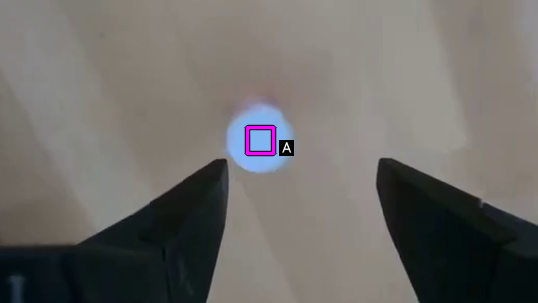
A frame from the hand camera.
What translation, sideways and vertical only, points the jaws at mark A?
left: 13 mm / up: 1 mm

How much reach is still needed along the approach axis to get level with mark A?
25 mm

